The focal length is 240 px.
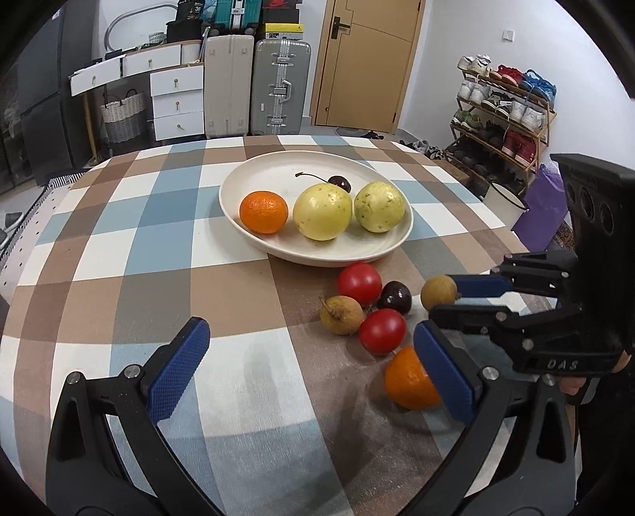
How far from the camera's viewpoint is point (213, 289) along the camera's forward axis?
0.17 meters

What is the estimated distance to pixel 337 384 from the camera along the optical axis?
134 millimetres

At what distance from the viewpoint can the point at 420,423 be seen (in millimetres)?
115

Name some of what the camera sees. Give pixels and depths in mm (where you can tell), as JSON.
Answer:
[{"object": "white pot", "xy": [503, 199], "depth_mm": 891}, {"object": "dark cherry", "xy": [394, 296], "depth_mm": 163}, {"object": "loose orange", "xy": [408, 381], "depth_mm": 111}, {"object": "shoe rack", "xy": [503, 115]}, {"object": "cream plate", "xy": [278, 170], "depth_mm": 296}, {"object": "stemmed cherry", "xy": [340, 182]}]

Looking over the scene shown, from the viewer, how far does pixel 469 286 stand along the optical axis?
0.15 metres

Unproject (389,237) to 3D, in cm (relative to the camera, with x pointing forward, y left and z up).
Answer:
(23.3, -7.8, 1.1)

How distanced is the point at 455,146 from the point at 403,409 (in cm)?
182.3

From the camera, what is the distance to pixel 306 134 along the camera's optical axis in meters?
1.81

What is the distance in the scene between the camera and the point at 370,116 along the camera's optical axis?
2067 mm

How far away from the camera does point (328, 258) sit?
0.563 ft

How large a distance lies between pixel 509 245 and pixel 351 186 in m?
0.26

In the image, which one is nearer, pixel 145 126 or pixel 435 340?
pixel 435 340

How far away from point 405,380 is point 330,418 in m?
0.05

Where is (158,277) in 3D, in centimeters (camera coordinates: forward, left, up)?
(17.1, 12.3, -2.4)

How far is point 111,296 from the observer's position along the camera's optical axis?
14.6cm

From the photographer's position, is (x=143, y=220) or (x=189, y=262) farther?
(x=143, y=220)

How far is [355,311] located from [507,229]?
0.35 m

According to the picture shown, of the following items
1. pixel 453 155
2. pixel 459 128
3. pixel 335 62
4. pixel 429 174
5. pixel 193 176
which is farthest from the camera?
pixel 335 62
